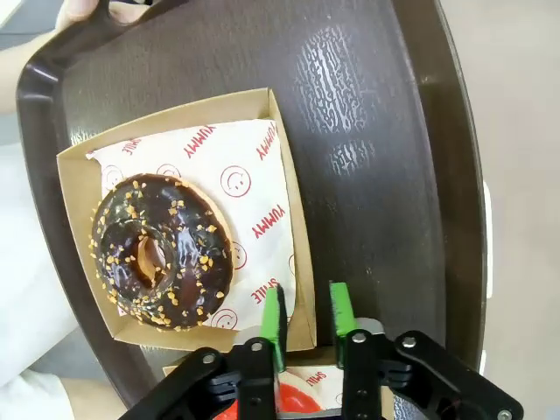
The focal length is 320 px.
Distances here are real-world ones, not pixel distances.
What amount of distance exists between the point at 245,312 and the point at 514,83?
407mm

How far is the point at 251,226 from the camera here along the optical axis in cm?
16.5

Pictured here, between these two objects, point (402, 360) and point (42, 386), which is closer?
point (402, 360)

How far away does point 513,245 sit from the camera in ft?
1.15

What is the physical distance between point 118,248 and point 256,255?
0.254ft

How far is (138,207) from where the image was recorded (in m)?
0.15

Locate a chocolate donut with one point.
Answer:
(162,254)

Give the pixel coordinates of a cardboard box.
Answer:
(74, 187)

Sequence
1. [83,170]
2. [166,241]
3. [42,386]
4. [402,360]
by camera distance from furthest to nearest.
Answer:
[42,386] > [83,170] > [166,241] > [402,360]

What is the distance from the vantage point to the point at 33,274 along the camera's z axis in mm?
358

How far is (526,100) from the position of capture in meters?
0.30

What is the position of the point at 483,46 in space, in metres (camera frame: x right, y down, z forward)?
(0.255, -0.208, 0.297)

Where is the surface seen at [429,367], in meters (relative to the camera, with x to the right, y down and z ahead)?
(0.048, 0.049, 0.085)

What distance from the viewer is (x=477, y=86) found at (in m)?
0.31

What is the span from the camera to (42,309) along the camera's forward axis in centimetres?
36.9

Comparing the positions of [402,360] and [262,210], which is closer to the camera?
[402,360]

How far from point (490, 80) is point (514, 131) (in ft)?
0.24

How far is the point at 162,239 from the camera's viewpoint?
15.1cm

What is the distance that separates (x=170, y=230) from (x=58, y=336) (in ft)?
1.49
